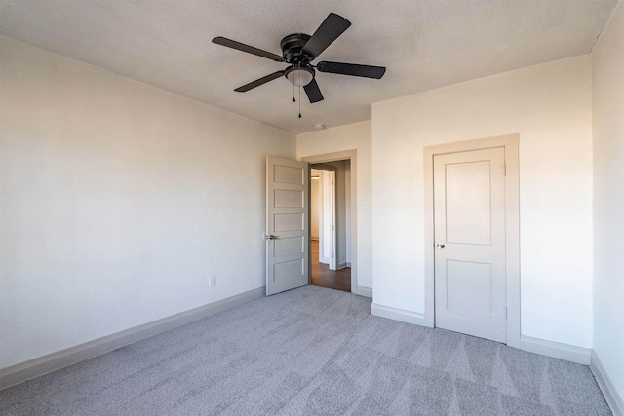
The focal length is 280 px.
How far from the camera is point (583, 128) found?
94.6 inches

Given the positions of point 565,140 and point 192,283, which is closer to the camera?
point 565,140

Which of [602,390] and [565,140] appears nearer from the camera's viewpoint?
[602,390]

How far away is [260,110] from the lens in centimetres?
377

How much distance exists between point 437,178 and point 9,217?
3.87 meters

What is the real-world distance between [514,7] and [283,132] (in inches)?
134

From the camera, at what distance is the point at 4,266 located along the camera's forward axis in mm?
2129

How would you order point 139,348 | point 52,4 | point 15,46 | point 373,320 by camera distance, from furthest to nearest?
point 373,320 → point 139,348 → point 15,46 → point 52,4

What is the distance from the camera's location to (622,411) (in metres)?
1.68

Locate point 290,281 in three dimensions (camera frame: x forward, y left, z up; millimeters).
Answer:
(4539, 357, -1191)

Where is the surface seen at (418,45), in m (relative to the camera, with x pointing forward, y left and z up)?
(2.28, -0.87, 1.33)

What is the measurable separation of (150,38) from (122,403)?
269cm

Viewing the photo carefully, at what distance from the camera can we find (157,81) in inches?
115

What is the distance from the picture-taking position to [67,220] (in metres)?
2.44

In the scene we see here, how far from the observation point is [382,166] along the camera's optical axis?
3.48m

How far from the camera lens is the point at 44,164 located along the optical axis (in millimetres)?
2328

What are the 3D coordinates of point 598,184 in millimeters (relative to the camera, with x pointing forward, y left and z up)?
(2221, -2280, 186)

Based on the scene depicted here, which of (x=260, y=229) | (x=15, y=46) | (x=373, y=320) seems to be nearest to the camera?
(x=15, y=46)

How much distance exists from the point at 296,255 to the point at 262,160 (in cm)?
166

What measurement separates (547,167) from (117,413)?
3.90m

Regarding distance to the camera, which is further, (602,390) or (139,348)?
(139,348)

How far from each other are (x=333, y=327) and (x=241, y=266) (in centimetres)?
160

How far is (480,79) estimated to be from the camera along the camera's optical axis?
9.37ft
